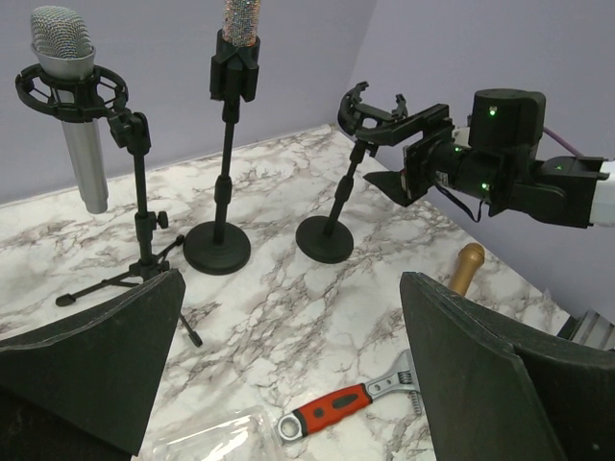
Depth reading at the red-handled adjustable wrench at (351, 408)? A rough figure will do. Don't use digits. Answer: forty-eight centimetres
Tell me whether the red-handled adjustable wrench at (351, 408) is left or right of the end effector. Answer: right
